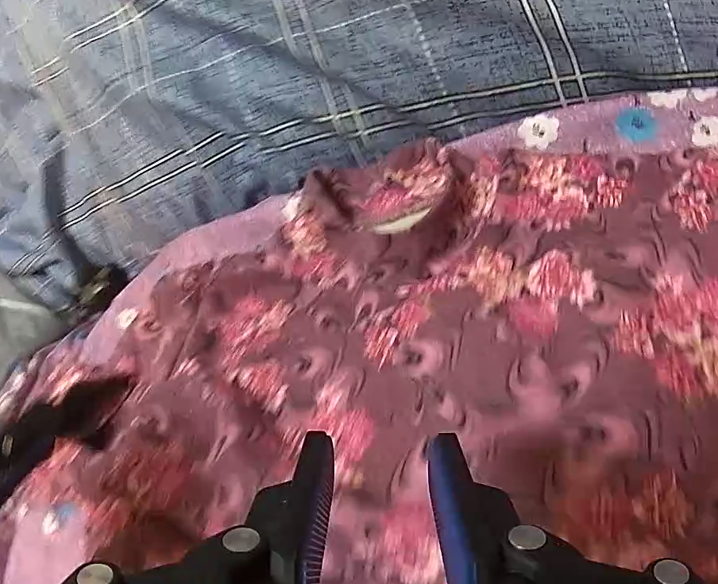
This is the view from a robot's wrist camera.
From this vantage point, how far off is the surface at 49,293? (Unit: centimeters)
52.5 centimeters

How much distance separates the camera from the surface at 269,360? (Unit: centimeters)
28.0 centimeters

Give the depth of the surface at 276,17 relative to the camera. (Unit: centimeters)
29.1 centimeters

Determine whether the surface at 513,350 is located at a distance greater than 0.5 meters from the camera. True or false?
false

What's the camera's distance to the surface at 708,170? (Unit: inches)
7.7 inches

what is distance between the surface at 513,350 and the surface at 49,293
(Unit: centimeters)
55.6 centimeters

